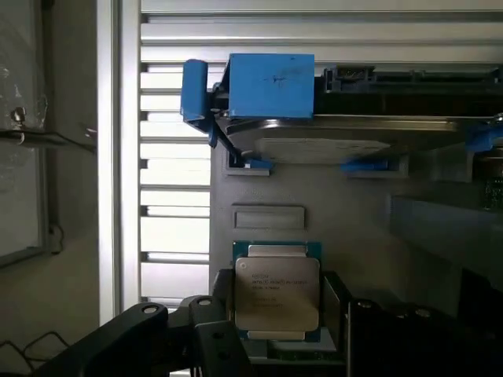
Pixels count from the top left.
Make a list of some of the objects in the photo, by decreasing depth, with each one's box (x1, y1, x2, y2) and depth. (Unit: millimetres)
- blue plastic block: [245, 159, 273, 170]; 235 mm
- blue plastic block: [340, 159, 388, 172]; 218 mm
- blue plastic block: [465, 125, 503, 152]; 117 mm
- blue plastic block: [229, 53, 314, 119]; 94 mm
- blue plastic block: [180, 60, 208, 122]; 91 mm

